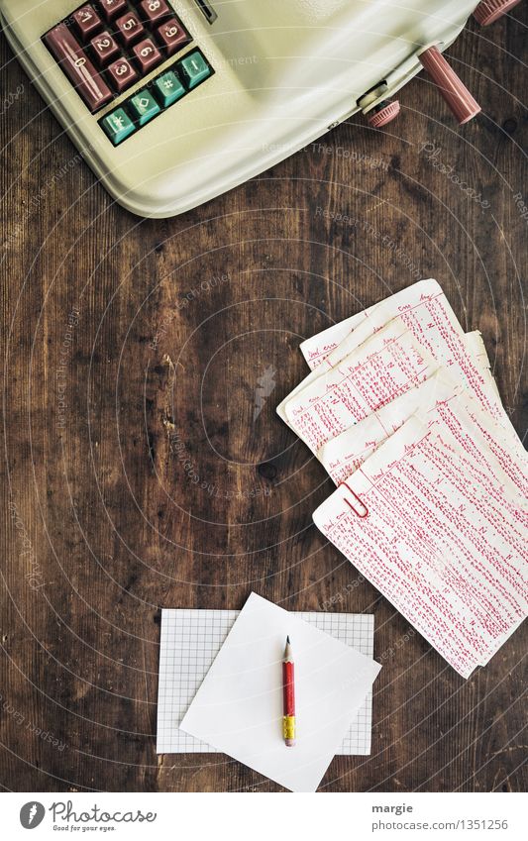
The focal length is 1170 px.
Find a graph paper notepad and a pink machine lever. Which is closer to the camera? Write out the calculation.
Graph paper notepad: pixel (204, 647), depth ≈ 78.6 cm
Pink machine lever: pixel (450, 85), depth ≈ 70.9 cm
Compare the depths: 70.9 < 78.6
Closer to the camera: pink machine lever
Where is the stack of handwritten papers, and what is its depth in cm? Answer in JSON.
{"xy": [420, 471], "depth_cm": 79.8}
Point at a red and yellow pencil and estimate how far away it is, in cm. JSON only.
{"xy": [288, 696], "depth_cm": 78.3}
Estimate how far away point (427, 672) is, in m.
0.801
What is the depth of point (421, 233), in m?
0.807
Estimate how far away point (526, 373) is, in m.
0.815
